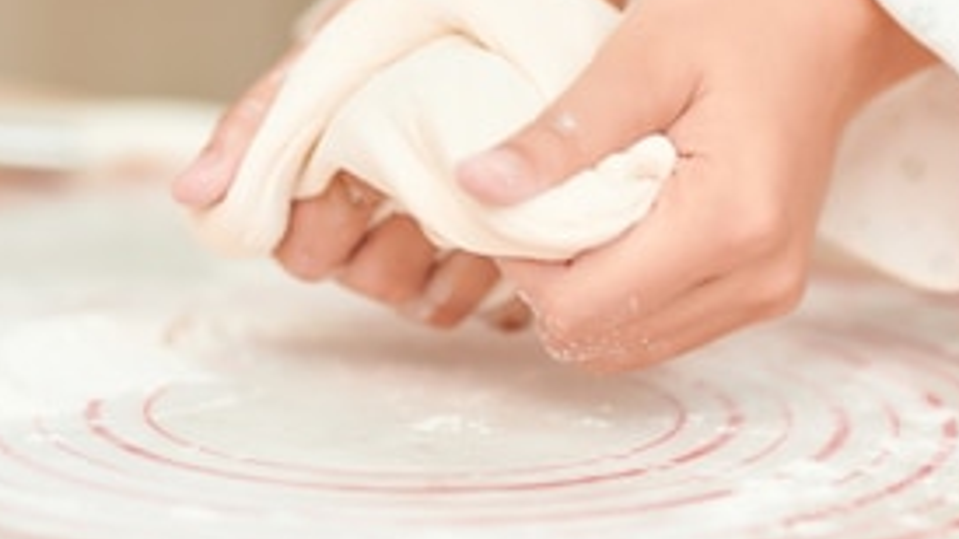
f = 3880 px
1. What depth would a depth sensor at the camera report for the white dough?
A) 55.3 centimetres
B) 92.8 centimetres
B) 92.8 centimetres
